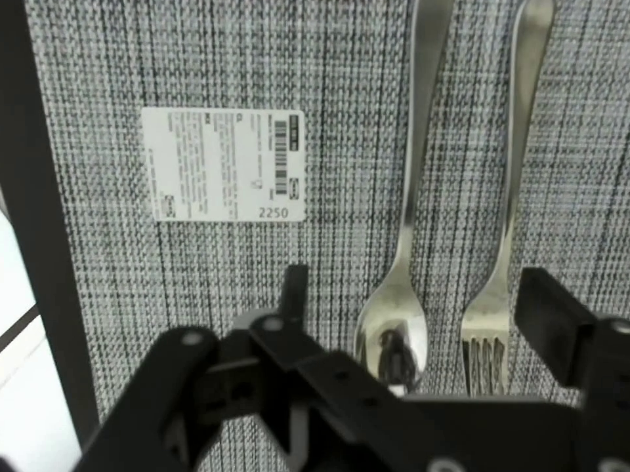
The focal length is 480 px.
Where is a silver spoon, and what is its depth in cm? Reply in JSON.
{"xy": [412, 183], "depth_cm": 19.4}
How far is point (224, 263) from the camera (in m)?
0.203
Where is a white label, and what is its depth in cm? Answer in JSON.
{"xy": [223, 164], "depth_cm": 18.8}
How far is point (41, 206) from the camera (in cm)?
19.0
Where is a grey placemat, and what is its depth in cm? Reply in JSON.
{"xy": [621, 132], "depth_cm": 19.1}
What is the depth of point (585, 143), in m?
0.192
